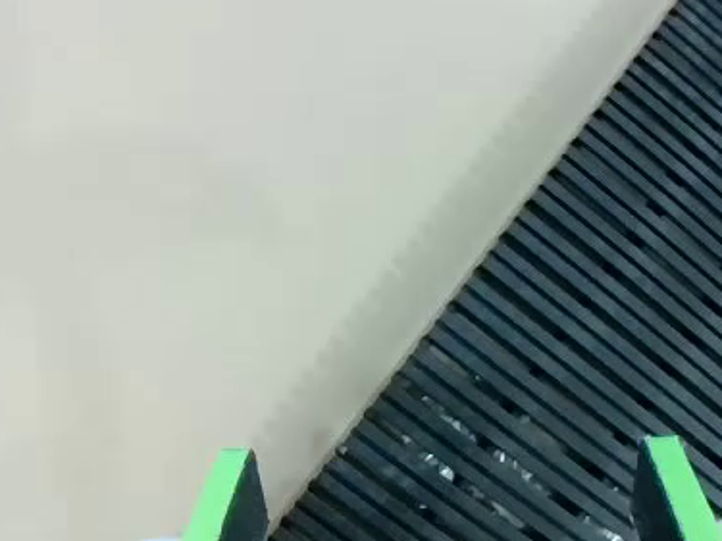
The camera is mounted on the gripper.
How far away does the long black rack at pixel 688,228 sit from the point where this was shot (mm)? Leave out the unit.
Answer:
239
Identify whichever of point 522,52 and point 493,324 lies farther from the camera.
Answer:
point 522,52
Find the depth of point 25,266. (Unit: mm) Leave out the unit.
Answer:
246
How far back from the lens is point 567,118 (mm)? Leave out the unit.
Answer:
263
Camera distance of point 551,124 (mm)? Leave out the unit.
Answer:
262
